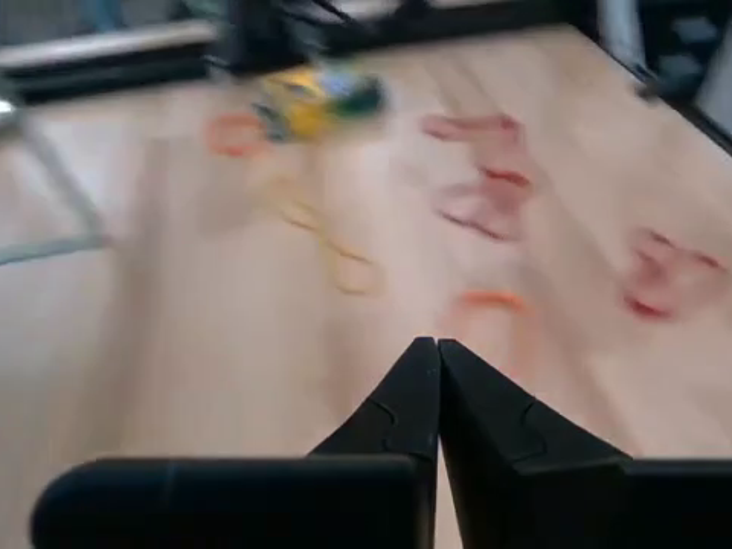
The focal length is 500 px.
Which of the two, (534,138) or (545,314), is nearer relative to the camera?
(545,314)

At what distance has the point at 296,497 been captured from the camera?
35mm

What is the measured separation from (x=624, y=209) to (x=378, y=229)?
178mm

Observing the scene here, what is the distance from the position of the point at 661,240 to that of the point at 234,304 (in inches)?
11.31

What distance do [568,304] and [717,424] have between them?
97mm

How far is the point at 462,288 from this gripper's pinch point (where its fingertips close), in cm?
20.8

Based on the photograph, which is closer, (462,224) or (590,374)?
(590,374)

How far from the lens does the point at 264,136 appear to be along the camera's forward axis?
462 mm

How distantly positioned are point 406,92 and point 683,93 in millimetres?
261

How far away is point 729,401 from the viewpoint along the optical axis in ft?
0.78

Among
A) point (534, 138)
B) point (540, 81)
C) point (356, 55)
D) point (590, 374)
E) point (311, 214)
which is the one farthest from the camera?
point (356, 55)

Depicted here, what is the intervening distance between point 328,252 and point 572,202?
0.600ft

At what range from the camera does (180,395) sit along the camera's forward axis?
279mm

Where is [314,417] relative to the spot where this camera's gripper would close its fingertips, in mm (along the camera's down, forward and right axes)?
(55, 153, -43)

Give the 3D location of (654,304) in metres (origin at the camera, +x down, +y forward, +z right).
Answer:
(0.018, 0.285, 0.173)

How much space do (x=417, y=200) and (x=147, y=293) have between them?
0.662 ft

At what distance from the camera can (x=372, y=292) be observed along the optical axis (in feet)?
1.04

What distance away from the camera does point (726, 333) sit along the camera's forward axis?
26.7 cm

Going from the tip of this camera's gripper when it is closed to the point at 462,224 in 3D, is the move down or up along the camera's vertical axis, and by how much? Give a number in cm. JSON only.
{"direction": "up", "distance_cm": 5.6}

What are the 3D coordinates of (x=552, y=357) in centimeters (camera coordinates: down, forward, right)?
(4.6, 26.9, 10.4)

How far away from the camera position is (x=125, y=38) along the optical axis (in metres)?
0.63

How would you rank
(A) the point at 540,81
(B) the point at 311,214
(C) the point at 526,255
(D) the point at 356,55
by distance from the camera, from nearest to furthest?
1. (C) the point at 526,255
2. (B) the point at 311,214
3. (A) the point at 540,81
4. (D) the point at 356,55

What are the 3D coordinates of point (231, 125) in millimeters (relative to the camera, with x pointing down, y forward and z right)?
(-143, 482, -129)

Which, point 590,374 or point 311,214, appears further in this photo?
point 311,214

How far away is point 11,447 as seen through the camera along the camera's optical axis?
26.9 centimetres

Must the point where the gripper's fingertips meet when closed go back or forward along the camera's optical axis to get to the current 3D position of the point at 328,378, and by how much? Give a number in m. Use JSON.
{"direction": "forward", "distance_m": 0.168}

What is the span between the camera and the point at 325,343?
29.3 cm
